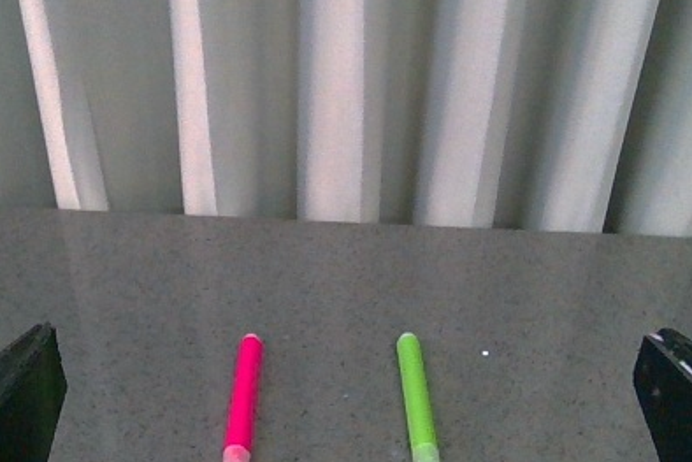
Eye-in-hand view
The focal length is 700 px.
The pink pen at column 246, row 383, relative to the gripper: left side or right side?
left
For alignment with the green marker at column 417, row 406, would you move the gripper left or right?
right
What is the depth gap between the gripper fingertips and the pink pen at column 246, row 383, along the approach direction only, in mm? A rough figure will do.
about 251 millimeters
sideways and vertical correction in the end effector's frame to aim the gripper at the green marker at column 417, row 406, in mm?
76 millimeters right / 263 millimeters down
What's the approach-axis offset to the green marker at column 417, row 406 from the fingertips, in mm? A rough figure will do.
about 233 millimeters
